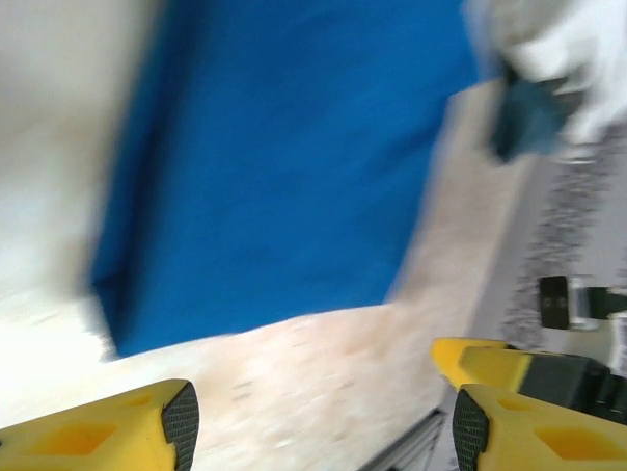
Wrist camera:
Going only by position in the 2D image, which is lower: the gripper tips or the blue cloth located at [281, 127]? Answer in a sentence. In the 2D image, the gripper tips appear lower than the blue cloth located at [281, 127].
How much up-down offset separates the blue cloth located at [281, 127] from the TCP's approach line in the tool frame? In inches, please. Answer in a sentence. It's 2 inches up.
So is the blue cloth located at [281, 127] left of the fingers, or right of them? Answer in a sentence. Pretty sure it's left.
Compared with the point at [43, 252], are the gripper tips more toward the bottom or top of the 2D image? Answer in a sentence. The gripper tips are closer to the bottom edge than the point at [43, 252].
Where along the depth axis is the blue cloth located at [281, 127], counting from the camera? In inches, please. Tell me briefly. Roughly 7 inches.
